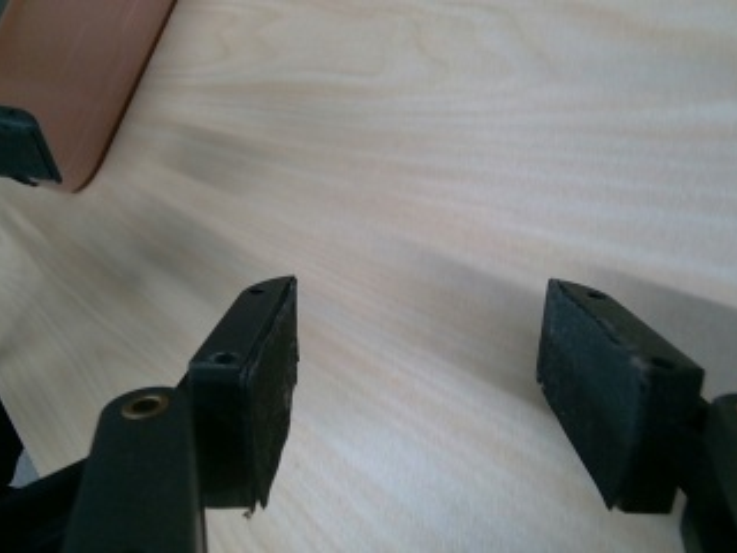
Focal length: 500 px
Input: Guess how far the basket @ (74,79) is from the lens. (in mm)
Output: approximately 287mm
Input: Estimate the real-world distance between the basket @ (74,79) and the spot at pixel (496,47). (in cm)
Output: approximately 24.9cm
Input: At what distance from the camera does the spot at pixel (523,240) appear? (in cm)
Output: approximately 13.5cm
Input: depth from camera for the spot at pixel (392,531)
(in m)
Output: approximately 0.133m
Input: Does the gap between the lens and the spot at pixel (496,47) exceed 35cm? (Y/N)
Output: N
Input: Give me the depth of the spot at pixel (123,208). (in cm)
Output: approximately 28.3cm
